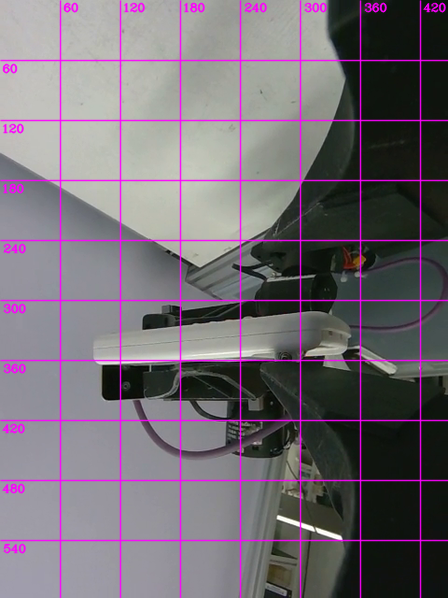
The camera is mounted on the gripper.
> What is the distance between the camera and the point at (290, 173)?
16.7 inches
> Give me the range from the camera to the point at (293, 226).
4.1 inches
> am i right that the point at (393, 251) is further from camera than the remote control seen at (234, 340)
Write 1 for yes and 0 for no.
1
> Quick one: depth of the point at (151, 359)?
6.9 inches
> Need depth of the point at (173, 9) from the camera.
11.7 inches
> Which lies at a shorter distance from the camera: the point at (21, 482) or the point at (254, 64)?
the point at (254, 64)
